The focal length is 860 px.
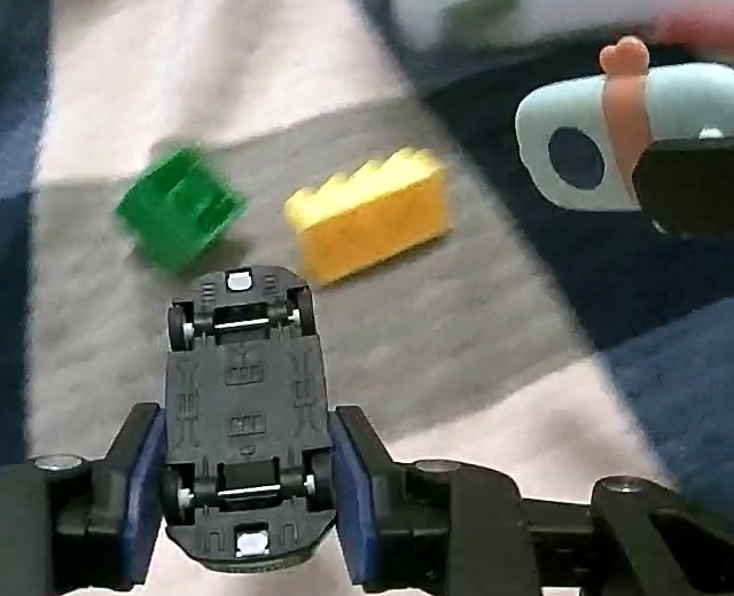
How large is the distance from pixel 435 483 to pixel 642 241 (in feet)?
0.64

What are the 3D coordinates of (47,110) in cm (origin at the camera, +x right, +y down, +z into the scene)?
(-13.8, -8.1, 34.9)

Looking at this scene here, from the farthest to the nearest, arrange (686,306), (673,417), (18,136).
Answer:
(18,136) > (686,306) > (673,417)

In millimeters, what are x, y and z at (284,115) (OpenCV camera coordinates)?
(-33, -74, 341)

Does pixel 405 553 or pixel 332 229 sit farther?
pixel 332 229

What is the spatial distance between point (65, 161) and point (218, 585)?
0.624ft

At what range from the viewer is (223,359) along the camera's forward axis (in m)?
0.16

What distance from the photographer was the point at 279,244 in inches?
11.56

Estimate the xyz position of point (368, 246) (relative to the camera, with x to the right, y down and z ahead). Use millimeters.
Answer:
(1, -16, 278)

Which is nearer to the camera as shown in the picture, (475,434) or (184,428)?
(184,428)

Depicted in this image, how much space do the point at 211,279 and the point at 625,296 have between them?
5.93 inches

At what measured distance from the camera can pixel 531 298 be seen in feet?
0.89

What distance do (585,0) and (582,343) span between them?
0.17 meters

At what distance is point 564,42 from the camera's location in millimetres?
364

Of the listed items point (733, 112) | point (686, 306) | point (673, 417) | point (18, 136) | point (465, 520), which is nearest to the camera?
point (465, 520)

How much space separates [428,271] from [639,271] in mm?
71

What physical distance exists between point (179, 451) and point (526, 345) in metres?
0.14

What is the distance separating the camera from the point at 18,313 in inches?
10.87

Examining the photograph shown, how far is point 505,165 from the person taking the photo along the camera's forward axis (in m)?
0.31

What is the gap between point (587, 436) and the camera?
0.24 m

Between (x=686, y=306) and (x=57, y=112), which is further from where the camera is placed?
(x=57, y=112)

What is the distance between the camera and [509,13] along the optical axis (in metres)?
0.35

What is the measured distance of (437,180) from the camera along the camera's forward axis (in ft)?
0.91
